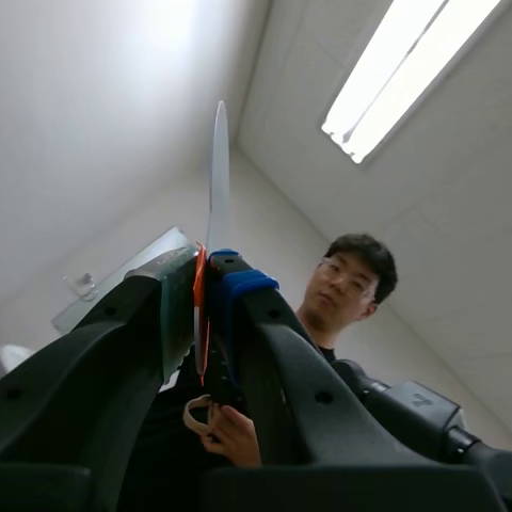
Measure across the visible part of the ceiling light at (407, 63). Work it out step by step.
Real size: about 26.6 cm
Edge pixels: (373, 34), (430, 83)
Size in the image = sqrt((430 - 373)^2 + (83 - 34)^2) = 75 px
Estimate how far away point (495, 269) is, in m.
1.756
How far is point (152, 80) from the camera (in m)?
1.636
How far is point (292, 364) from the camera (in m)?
0.073
